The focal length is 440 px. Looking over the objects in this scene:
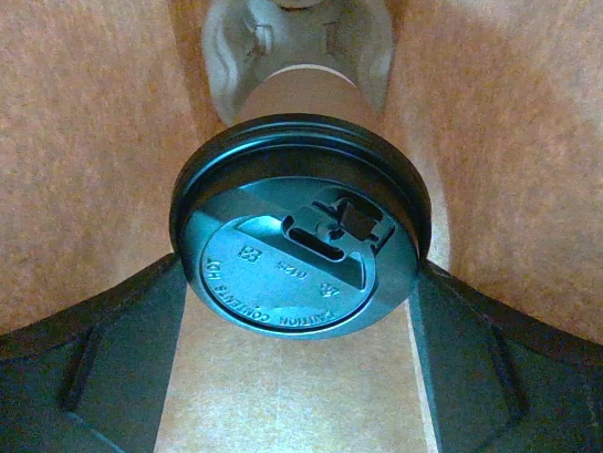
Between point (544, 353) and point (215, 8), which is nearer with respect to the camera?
point (544, 353)

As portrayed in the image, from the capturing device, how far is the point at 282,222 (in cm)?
12.2

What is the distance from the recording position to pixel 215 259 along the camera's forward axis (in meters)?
0.128

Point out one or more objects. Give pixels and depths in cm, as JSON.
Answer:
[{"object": "pulp carrier", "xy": [297, 12], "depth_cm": 18.8}, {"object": "takeout coffee", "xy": [303, 245], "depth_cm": 12.7}]

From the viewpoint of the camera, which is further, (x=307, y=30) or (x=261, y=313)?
(x=307, y=30)

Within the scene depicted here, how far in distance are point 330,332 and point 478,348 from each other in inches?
2.86

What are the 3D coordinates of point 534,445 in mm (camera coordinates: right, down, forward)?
(34, 32, 64)

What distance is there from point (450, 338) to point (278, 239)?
0.056 metres

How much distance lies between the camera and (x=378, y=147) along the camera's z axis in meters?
0.121

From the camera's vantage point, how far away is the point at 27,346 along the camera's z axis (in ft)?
0.237

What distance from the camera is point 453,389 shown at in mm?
86

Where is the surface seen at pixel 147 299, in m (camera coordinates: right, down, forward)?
(-0.035, 0.017, 0.101)

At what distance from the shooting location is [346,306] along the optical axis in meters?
0.138

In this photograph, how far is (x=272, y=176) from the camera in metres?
0.113

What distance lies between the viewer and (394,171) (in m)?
0.123

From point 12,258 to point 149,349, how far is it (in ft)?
0.148

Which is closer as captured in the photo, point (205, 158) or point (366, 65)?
point (205, 158)

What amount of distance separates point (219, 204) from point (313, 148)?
29 mm
